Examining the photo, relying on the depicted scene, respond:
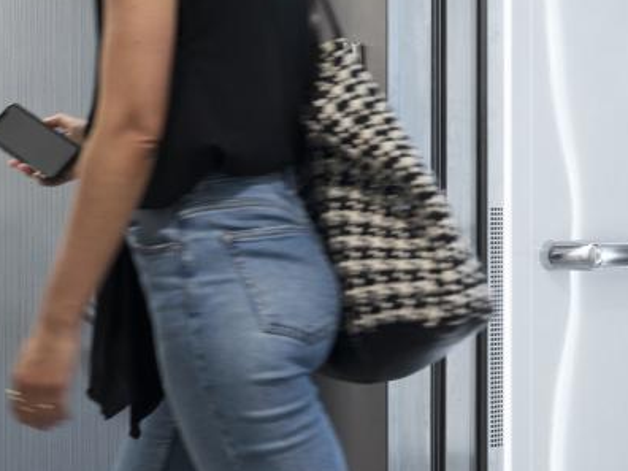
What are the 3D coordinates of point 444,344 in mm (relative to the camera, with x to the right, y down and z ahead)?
(122, 105, 1267)

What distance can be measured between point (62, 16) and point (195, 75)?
2.13 m

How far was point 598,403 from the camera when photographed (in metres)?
2.05

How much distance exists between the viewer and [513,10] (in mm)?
1948

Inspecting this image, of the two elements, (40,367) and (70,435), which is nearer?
(40,367)

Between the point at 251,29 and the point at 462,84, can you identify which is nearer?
the point at 251,29

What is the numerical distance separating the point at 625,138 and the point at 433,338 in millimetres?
921

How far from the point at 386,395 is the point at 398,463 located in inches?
4.0

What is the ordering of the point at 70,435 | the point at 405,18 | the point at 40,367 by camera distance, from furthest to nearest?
the point at 70,435 → the point at 405,18 → the point at 40,367

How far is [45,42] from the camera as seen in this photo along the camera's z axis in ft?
10.5

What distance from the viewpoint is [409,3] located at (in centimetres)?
186

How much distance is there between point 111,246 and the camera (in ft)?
3.77

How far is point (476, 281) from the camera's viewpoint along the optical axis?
1266 mm

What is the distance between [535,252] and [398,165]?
0.76m

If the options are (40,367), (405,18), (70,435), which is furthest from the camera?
(70,435)

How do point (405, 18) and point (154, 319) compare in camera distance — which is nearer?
point (154, 319)

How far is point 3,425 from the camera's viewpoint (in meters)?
3.14

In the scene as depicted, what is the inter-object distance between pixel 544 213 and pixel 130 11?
3.22ft

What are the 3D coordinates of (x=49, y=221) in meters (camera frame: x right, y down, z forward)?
(-0.67, -0.04, 3.24)

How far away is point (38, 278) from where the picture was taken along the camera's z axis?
322cm

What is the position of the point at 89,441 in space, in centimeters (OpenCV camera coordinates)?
(-58, 54, 330)

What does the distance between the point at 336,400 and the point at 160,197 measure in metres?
0.76

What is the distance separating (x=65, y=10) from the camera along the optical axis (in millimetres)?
3241
